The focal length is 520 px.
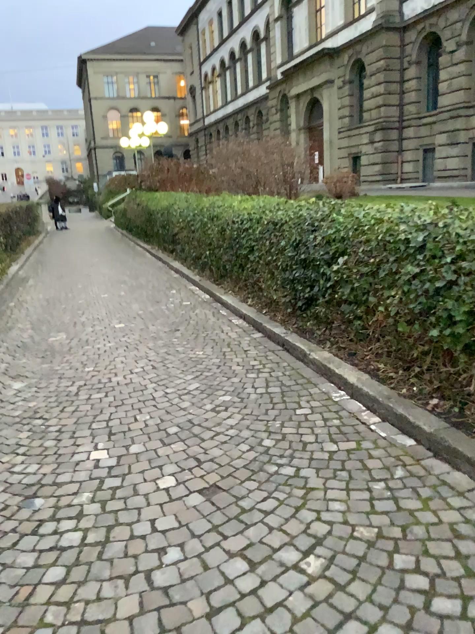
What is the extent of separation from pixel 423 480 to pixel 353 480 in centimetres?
32

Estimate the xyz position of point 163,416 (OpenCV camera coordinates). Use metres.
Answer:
(-0.48, 0.69, 3.42)

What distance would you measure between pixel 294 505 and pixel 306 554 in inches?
13.2

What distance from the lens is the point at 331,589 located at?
72.7 inches

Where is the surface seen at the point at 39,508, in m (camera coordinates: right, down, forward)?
(-0.94, 0.94, 2.49)

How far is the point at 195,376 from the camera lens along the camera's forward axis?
410 cm

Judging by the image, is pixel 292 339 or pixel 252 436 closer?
pixel 252 436

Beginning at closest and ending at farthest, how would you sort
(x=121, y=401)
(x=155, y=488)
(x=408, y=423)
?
1. (x=155, y=488)
2. (x=408, y=423)
3. (x=121, y=401)

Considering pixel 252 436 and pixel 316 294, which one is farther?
pixel 316 294

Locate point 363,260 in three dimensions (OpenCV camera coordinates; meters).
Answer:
(0.98, -0.38, 4.03)

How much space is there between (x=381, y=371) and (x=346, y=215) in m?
1.56

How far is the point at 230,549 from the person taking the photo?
6.86 feet

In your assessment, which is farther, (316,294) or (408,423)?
(316,294)

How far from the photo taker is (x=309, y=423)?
318cm

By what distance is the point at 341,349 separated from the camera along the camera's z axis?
427 centimetres

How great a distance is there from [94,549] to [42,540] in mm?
264

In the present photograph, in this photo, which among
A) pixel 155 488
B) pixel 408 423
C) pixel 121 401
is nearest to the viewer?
pixel 155 488

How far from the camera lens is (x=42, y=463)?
9.58 ft

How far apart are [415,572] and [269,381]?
82.3 inches

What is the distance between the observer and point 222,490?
2.52m

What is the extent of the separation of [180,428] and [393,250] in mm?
1898

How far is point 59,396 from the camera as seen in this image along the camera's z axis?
391 cm

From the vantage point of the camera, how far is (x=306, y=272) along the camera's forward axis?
4.90m
